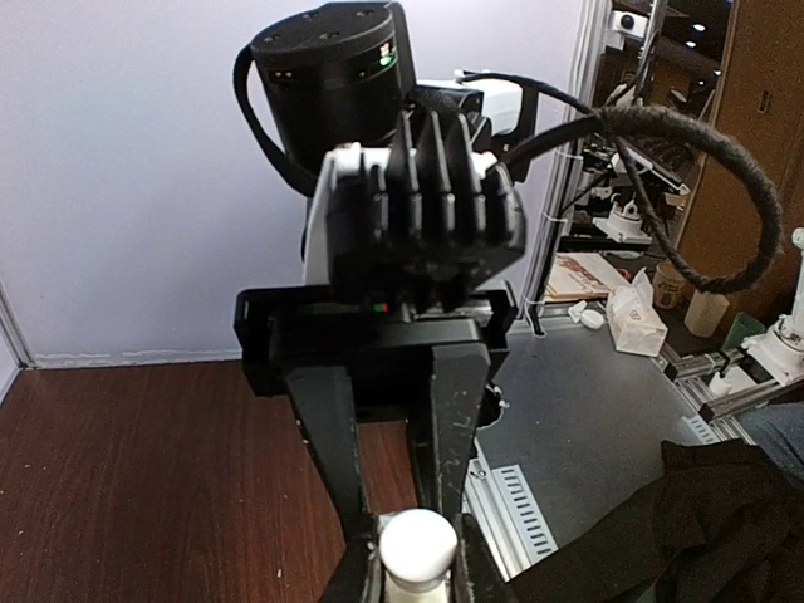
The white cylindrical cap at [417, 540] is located eighteen millimetres from the end effector's fingertips.
